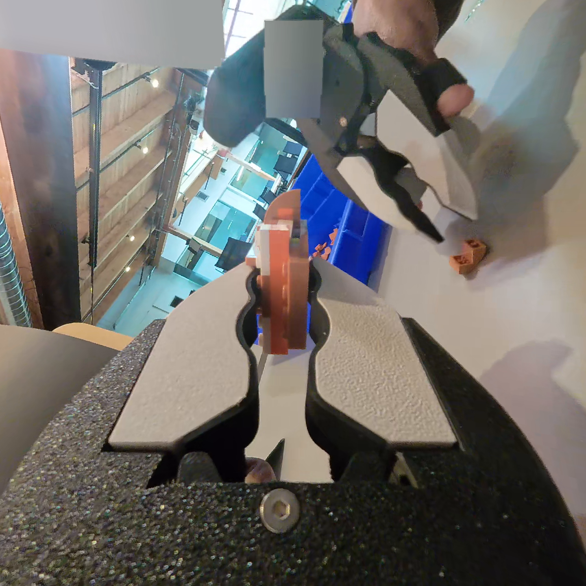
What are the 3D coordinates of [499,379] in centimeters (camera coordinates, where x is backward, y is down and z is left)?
(-16.1, 4.1, -9.8)

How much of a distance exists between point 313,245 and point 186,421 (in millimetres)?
535

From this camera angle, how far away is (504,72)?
291 mm

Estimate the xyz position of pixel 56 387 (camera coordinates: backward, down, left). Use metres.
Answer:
(-0.546, 0.160, 0.402)

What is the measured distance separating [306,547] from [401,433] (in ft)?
0.093

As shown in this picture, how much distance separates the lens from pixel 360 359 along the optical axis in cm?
8.2

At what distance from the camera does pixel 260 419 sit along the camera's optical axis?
46.2cm

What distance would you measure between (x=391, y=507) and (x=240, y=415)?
33 mm

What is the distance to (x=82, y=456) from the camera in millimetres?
60

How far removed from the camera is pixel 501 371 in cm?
16.2

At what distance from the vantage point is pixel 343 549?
4.7 cm

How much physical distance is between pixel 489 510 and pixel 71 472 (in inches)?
2.81

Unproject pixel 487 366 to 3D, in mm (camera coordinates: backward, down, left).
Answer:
(-170, 37, -98)

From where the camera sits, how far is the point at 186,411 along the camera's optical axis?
0.069m

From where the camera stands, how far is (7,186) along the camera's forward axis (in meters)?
2.716

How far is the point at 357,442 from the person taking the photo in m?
0.067
